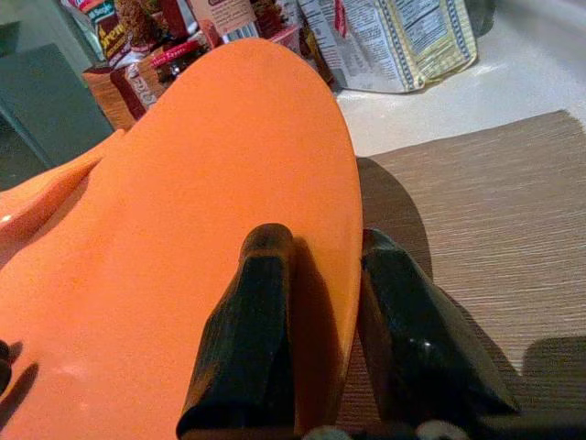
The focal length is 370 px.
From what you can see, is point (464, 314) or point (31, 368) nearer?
point (464, 314)

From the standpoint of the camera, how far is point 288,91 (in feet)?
0.433

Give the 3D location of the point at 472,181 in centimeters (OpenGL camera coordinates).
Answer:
(8.6, 1.6, -17.6)

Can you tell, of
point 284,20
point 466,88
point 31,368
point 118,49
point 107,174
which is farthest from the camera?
point 118,49

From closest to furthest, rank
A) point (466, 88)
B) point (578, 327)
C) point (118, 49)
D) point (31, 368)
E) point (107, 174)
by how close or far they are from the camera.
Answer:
1. point (578, 327)
2. point (31, 368)
3. point (107, 174)
4. point (466, 88)
5. point (118, 49)

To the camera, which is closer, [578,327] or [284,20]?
[578,327]

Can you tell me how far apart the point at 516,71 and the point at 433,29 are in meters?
0.074

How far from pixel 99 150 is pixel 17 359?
5.43 inches

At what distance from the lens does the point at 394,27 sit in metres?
0.288

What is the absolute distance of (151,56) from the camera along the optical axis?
452 mm

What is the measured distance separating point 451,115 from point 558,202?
12.5cm

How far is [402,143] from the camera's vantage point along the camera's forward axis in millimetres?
243

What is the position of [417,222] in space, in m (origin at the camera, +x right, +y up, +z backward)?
(0.056, -0.003, -0.167)

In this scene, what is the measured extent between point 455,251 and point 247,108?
10.0cm

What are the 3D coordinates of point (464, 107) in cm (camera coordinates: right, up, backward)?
(11.8, 7.5, -25.4)

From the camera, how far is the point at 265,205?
0.124 m

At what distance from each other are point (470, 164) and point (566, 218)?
0.062 meters

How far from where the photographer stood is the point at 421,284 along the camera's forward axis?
71mm

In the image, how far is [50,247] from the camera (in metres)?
0.225

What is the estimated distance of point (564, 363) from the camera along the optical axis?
0.097m

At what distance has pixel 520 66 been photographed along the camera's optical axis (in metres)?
0.272

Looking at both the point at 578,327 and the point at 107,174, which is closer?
the point at 578,327

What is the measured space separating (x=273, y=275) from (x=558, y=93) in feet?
0.741
